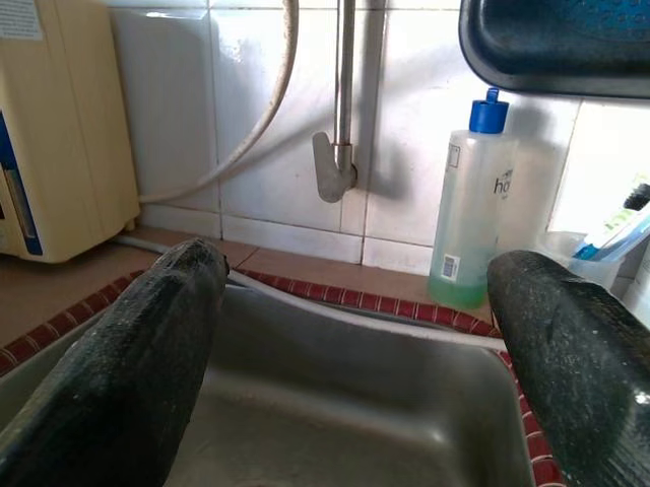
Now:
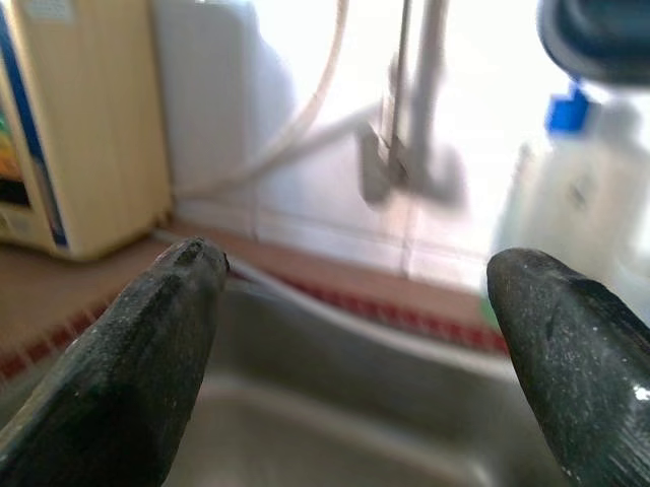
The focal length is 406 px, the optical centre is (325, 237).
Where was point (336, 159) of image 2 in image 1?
[295, 163]
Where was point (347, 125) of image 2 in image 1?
[304, 131]
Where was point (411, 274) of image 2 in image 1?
[366, 262]
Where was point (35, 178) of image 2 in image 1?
[8, 188]
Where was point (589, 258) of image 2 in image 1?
[516, 239]
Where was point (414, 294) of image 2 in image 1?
[371, 280]
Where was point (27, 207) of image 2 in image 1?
[2, 218]
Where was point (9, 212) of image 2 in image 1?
out of view
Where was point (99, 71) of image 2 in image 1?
[67, 86]
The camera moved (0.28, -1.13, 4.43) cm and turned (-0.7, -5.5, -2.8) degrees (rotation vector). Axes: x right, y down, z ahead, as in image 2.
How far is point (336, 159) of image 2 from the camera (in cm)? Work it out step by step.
Match in image 1: (295, 163)
Lens distortion: small
Corrected for the turn = (295, 163) rotated by (0.7, 5.5, 2.8) degrees = (338, 158)
Parallax in x = 338 - 336 = 2 px, too small to triangulate
Depth by eye ≈ 44.9 cm
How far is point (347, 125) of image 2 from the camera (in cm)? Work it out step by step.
Match in image 1: (304, 131)
Lens distortion: small
Corrected for the turn = (304, 131) rotated by (0.7, 5.5, 2.8) degrees = (348, 126)
Parallax in x = 348 - 347 = 1 px, too small to triangulate
Depth by eye ≈ 43.0 cm
